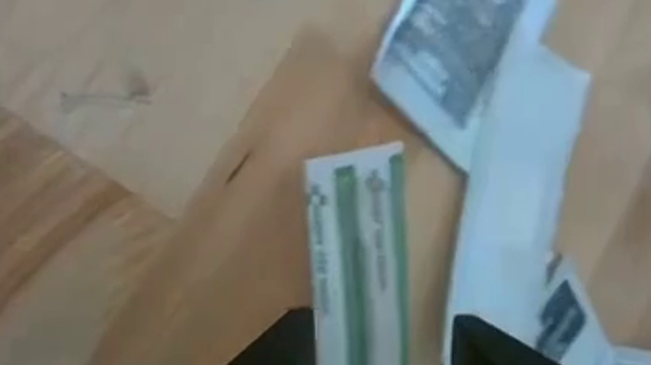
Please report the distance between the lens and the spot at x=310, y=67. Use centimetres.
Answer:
12.6cm
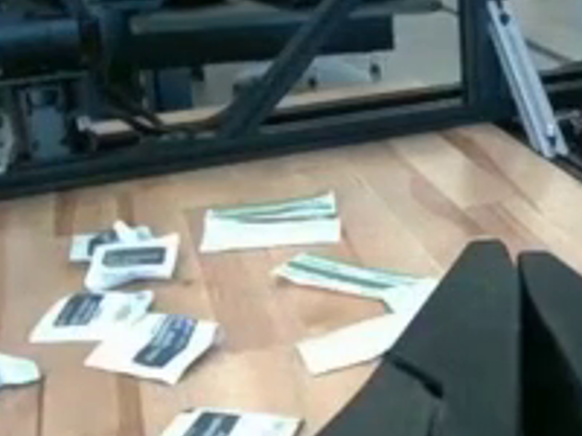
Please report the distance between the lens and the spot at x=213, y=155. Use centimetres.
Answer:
76.2cm
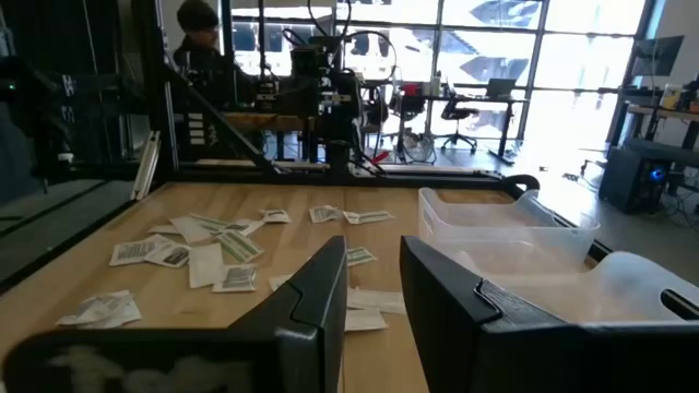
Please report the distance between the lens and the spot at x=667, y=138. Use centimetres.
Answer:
304.8cm
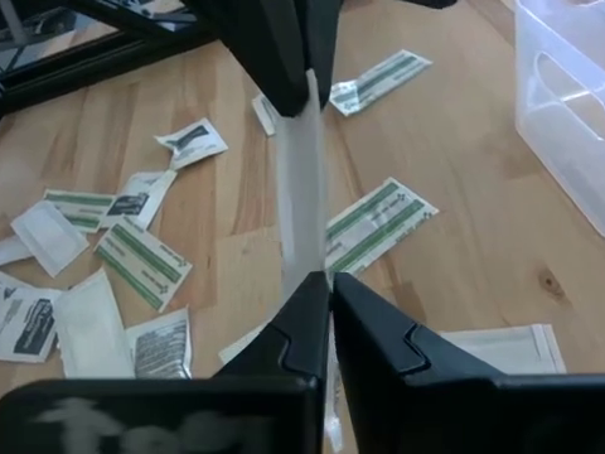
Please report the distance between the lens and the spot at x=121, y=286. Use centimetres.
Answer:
26.5cm
